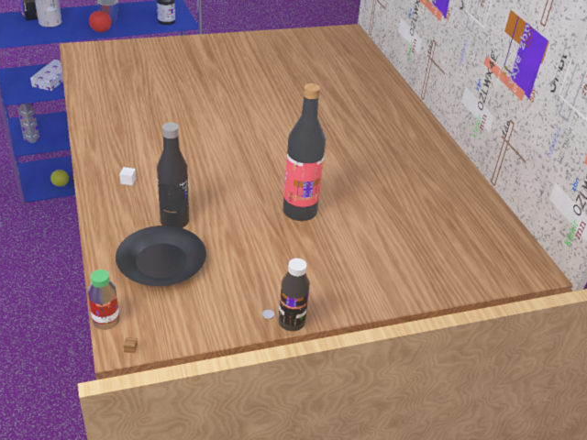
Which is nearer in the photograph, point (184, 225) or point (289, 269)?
point (289, 269)

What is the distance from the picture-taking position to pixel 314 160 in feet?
4.67

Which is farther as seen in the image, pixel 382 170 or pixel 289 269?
pixel 382 170

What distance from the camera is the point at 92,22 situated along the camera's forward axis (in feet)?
8.50

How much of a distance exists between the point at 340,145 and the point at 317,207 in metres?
0.28

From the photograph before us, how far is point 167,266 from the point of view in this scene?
1.38 m

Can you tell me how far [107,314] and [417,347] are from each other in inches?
22.14

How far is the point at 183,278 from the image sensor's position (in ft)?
4.40

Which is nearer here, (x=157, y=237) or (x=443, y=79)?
(x=157, y=237)

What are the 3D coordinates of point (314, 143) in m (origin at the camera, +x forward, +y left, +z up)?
(1.401, -0.041, 0.150)

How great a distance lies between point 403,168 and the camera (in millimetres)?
1698

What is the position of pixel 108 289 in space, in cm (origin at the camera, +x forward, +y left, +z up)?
(120.8, 31.3, -11.7)

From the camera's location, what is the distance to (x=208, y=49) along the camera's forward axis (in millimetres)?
2092

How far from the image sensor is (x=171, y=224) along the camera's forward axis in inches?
57.51

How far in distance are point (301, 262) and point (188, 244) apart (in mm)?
307

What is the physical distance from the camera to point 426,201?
5.266 feet

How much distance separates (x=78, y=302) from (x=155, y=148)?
1.06 meters
